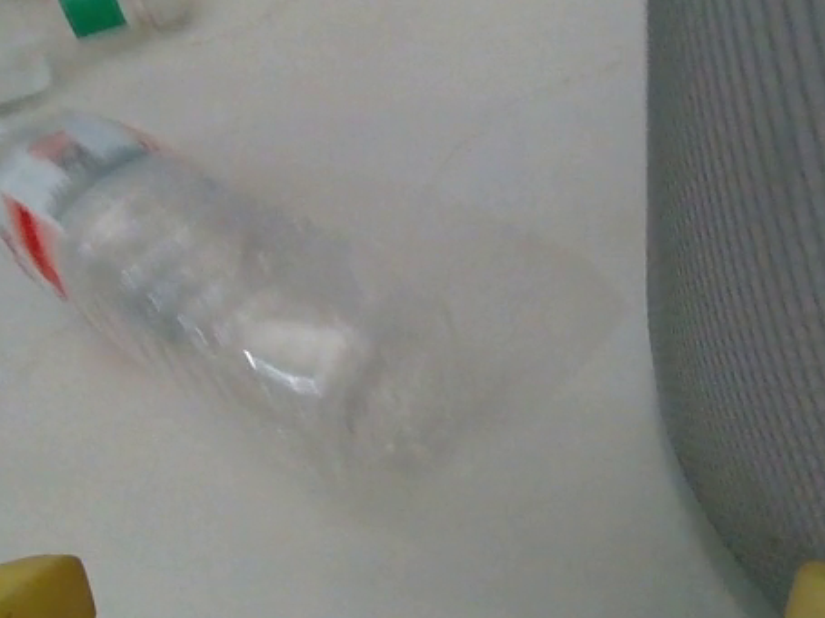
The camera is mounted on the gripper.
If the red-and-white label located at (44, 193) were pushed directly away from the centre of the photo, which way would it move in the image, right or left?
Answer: left
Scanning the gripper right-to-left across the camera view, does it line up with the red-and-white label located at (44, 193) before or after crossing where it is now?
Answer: after
